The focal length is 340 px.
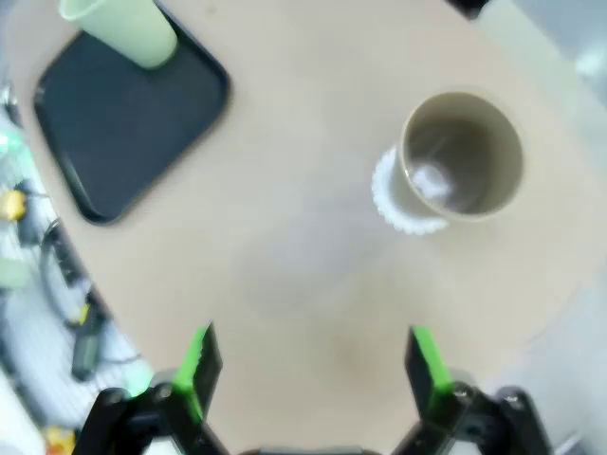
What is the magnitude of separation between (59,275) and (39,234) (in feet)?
0.357

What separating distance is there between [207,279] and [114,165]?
19.8 cm

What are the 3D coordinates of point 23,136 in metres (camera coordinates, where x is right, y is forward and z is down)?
(-0.671, 0.596, -0.245)

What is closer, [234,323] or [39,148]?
[234,323]

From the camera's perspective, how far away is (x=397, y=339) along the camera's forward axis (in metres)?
0.350

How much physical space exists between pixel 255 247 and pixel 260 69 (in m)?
0.210

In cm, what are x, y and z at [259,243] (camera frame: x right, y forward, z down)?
(-4.9, 36.9, 0.4)

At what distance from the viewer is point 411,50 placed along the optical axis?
349 mm

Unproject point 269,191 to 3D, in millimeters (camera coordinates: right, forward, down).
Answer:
(-38, 368, -53)

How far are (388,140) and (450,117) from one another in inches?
4.92

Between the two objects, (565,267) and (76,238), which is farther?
(76,238)

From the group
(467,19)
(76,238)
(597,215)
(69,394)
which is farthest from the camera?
(69,394)

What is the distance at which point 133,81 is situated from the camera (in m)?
0.395

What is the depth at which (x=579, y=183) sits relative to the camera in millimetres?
318

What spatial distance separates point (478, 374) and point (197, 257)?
0.349m

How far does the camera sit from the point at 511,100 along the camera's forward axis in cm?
33.1

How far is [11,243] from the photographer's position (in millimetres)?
602

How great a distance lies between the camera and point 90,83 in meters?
0.407

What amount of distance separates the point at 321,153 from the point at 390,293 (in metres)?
0.165

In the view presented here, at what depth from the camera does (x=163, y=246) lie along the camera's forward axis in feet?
1.261

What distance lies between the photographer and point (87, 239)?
0.400 m

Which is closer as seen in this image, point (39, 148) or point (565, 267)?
point (565, 267)

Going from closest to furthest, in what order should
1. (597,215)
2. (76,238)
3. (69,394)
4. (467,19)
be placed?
(597,215), (467,19), (76,238), (69,394)
